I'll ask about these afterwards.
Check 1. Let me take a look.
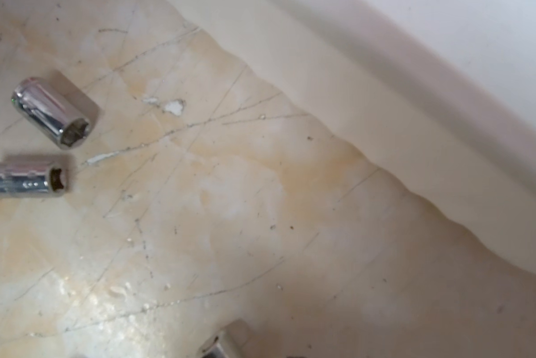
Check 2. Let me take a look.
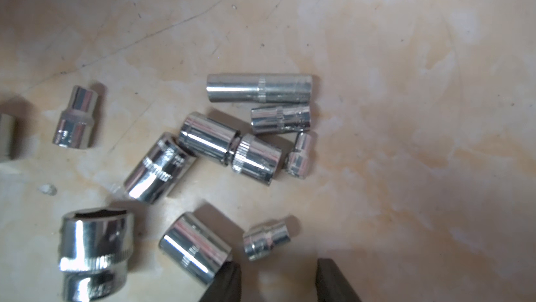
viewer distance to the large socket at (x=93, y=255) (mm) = 83
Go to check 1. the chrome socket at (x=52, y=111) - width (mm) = 13
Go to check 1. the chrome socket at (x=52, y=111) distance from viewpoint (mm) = 101
